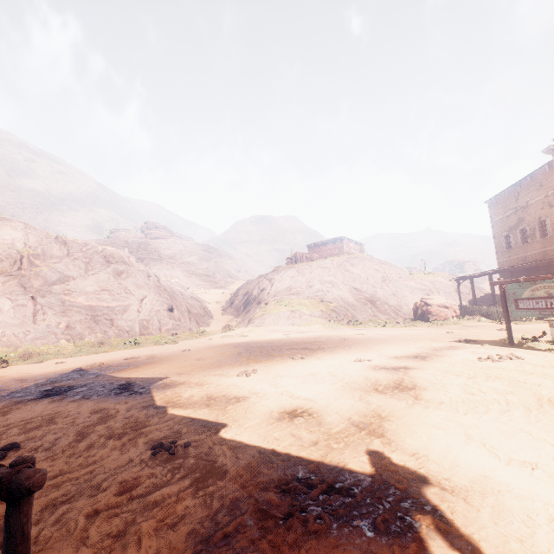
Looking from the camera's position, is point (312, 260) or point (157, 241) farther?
point (157, 241)

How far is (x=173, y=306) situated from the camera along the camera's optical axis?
28625mm

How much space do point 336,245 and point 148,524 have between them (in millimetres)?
52076

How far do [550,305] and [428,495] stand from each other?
9.16 meters

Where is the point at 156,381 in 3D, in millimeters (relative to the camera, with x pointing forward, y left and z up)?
(8156, 3556, -3071)

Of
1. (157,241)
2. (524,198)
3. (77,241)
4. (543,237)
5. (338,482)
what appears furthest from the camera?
(157,241)

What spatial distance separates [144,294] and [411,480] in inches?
1095

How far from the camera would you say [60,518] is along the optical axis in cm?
262

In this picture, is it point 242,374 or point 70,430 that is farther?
point 242,374

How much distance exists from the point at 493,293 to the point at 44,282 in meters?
35.9

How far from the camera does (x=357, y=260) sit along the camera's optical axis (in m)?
34.9

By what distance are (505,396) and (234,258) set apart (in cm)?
6988

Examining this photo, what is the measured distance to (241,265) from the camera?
72.6 m

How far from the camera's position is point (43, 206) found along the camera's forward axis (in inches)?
2968

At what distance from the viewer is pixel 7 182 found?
2972 inches

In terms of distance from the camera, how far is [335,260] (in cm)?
3575

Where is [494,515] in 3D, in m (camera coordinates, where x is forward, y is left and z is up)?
(2.29, -1.80, -1.98)

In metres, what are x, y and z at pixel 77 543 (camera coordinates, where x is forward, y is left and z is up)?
(2.33, 1.68, -2.24)

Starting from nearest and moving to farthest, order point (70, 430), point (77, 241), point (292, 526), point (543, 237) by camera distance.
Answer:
point (292, 526)
point (70, 430)
point (543, 237)
point (77, 241)

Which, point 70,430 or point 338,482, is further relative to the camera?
point 70,430

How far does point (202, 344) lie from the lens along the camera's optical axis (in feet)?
58.1

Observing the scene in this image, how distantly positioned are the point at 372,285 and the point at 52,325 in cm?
2959

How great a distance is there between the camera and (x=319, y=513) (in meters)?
2.46
